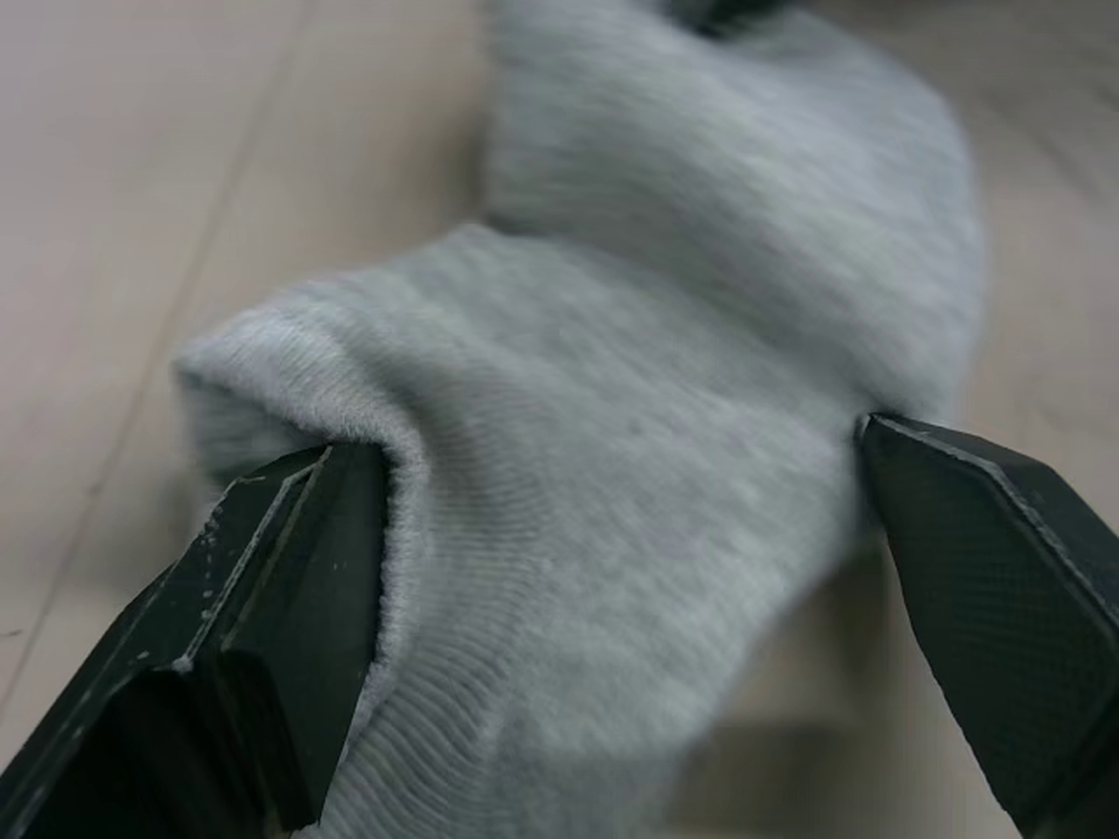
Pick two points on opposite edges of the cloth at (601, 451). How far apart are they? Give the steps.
Actual size ≈ 7.7 cm
Endpoints: (356, 272), (799, 596)
Apparent size = √((799 - 356)² + (596 - 272)²) = 549 px
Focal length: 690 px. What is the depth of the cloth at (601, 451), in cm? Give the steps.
Depth = focal length × actual size / apparent size = 690 × 7.7 / 549 = 9.7 cm
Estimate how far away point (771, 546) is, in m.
0.09
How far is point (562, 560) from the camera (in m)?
0.08
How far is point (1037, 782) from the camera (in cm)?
6.5
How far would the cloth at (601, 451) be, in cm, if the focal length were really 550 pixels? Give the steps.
Depth = focal length × actual size / apparent size = 550 × 7.7 / 549 = 7.7 cm
